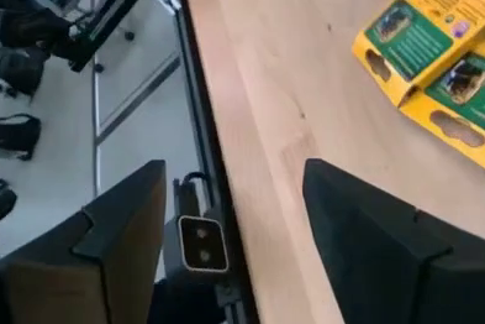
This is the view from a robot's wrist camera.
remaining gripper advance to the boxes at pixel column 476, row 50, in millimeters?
Roughly 127 millimeters.
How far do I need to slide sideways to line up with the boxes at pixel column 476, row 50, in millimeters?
Estimate: 145 millimeters right.
